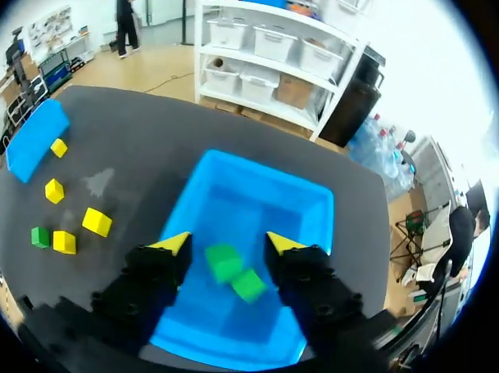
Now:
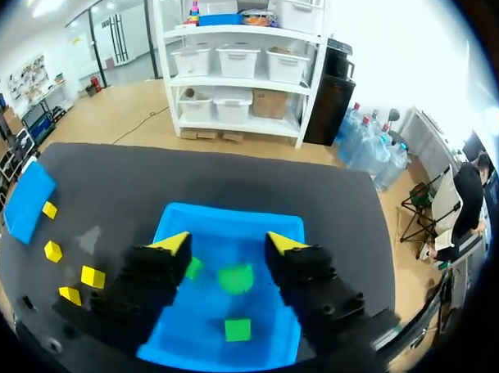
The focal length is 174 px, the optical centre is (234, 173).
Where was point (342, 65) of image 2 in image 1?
[373, 73]
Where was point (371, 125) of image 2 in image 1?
[387, 139]
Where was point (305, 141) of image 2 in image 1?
[320, 136]
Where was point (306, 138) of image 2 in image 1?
[321, 134]
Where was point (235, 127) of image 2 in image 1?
[255, 106]
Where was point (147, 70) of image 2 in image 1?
[176, 35]
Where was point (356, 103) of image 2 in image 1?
[377, 114]
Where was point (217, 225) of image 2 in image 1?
[248, 183]
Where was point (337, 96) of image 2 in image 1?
[361, 101]
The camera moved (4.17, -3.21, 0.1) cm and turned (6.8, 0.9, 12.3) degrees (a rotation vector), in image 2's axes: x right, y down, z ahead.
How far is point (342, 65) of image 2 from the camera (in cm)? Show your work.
In image 1: (373, 73)
Lens distortion: too large to triangulate
Depth by eye ≈ 98.3 cm
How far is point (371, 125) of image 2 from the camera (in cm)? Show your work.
In image 1: (387, 139)
Lens distortion: too large to triangulate
Depth by eye ≈ 108.3 cm
